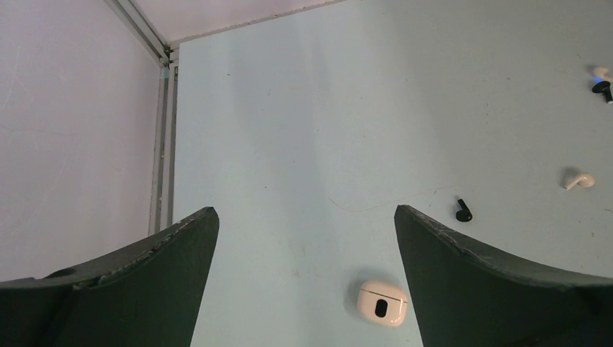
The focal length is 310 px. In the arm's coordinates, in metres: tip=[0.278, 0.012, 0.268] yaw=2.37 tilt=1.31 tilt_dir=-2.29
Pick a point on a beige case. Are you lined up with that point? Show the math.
Beige case: at (382, 296)
Going straight down, the gripper lands at: (347, 277)
Error right in the image: about 0.039 m
Error up in the image: about -0.024 m
Image right, in the arm's axes = (cos(yaw), sin(yaw)) = (cos(2.37), sin(2.37)) = (-0.717, 0.697)
Image up, in the arm's axes = (-sin(yaw), cos(yaw)) = (-0.697, -0.717)
Move = error right * image right + error up * image up = 0.039 * (-0.717, 0.697) + (-0.024) * (-0.697, -0.717) = (-0.011, 0.044) m
Target = tip + move = (0.278, 0.012) + (-0.011, 0.044) = (0.267, 0.056) m
Distance to move = sqrt((-0.011)^2 + 0.044^2) = 0.045 m
Lined up (within 0.02 m)? 0.045 >= 0.02, so no
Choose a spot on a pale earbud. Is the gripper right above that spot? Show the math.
Pale earbud: at (584, 178)
Going straight down, the gripper lands at: (347, 277)
Error right in the image: about 0.292 m
Error up in the image: about 0.104 m
Image right, in the arm's axes = (cos(yaw), sin(yaw)) = (cos(2.37), sin(2.37)) = (-0.717, 0.697)
Image up, in the arm's axes = (-sin(yaw), cos(yaw)) = (-0.697, -0.717)
Move = error right * image right + error up * image up = 0.292 * (-0.717, 0.697) + 0.104 * (-0.697, -0.717) = (-0.282, 0.129) m
Target = tip + move = (0.278, 0.012) + (-0.282, 0.129) = (-0.004, 0.141) m
Distance to move = sqrt((-0.282)^2 + 0.129^2) = 0.310 m
Lined up (within 0.02 m)? 0.310 >= 0.02, so no
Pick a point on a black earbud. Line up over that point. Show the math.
Black earbud: at (463, 215)
Going straight down, the gripper lands at: (347, 277)
Error right in the image: about 0.147 m
Error up in the image: about 0.069 m
Image right, in the arm's axes = (cos(yaw), sin(yaw)) = (cos(2.37), sin(2.37)) = (-0.717, 0.697)
Image up, in the arm's axes = (-sin(yaw), cos(yaw)) = (-0.697, -0.717)
Move = error right * image right + error up * image up = 0.147 * (-0.717, 0.697) + 0.069 * (-0.697, -0.717) = (-0.153, 0.053) m
Target = tip + move = (0.278, 0.012) + (-0.153, 0.053) = (0.125, 0.065) m
Distance to move = sqrt((-0.153)^2 + 0.053^2) = 0.162 m
Lined up to begin with (within 0.02 m)? 0.162 >= 0.02, so no
